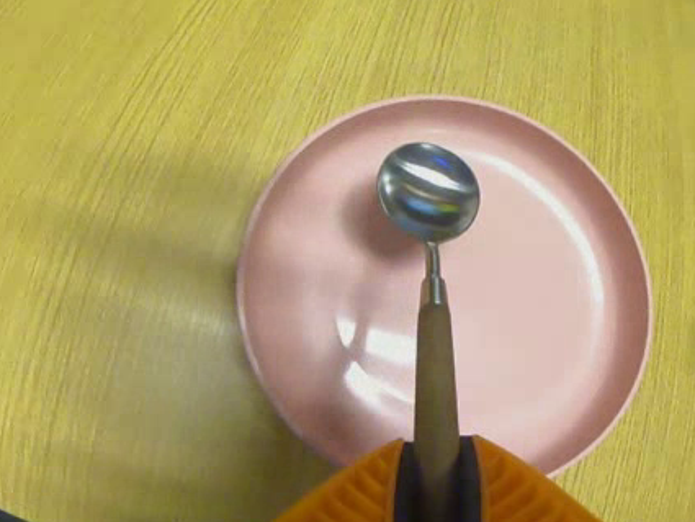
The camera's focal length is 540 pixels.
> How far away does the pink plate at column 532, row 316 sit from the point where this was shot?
24.7 cm
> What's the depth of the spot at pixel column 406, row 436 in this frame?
21.9 cm
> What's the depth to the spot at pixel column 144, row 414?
20.6 cm
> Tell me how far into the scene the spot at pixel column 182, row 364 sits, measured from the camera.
21.7 cm
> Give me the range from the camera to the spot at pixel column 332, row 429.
21.0 cm
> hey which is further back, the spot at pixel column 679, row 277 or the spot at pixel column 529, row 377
The spot at pixel column 679, row 277
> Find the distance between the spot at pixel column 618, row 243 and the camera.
25.2 cm
